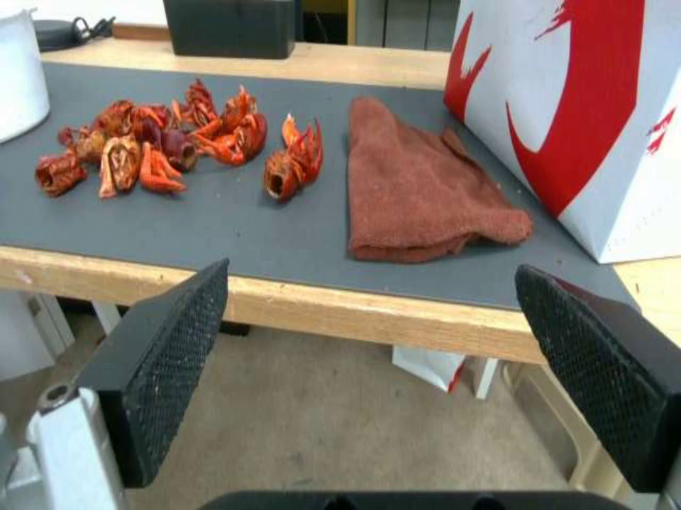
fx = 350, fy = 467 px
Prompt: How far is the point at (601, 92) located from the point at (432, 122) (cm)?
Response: roughly 21.8 cm

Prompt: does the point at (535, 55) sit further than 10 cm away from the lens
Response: yep

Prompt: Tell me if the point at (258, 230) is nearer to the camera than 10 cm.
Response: nope

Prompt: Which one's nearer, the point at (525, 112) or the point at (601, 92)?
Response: the point at (601, 92)

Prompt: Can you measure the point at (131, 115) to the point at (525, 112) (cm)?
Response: roughly 38.0 cm

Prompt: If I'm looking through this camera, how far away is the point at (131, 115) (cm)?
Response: roughly 34.5 cm

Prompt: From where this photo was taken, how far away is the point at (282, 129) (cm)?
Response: roughly 38.4 cm

